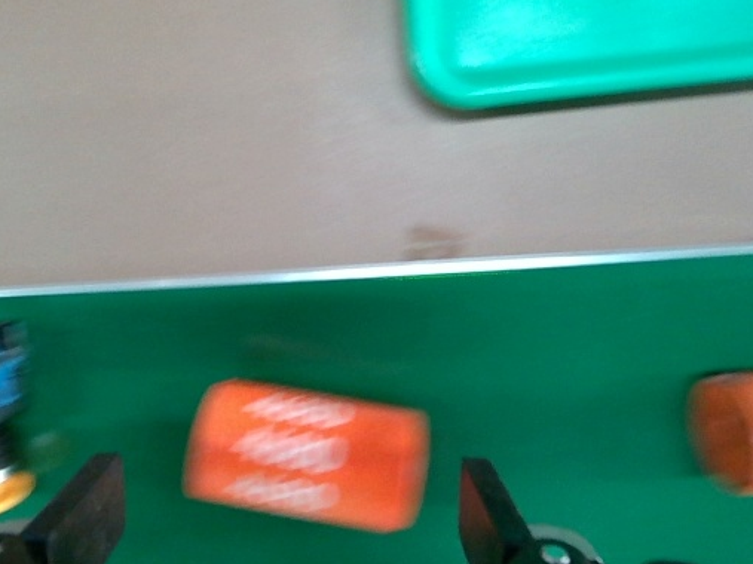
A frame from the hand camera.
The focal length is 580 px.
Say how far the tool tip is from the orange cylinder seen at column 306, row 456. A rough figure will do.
4 cm

